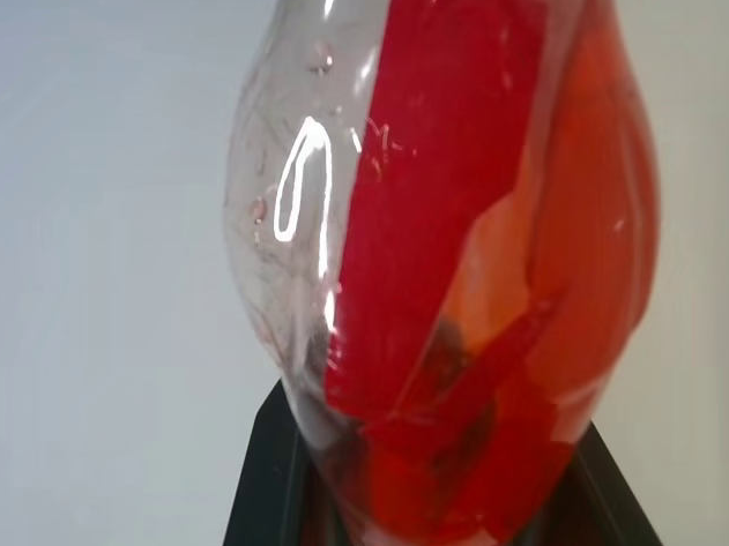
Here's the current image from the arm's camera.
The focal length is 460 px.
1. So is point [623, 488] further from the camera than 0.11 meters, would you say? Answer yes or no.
no
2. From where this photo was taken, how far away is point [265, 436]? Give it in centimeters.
6.6 centimeters
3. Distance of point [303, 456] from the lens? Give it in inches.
2.4 inches
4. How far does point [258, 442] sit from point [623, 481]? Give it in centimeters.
5.4 centimeters
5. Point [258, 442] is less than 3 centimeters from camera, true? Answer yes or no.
no
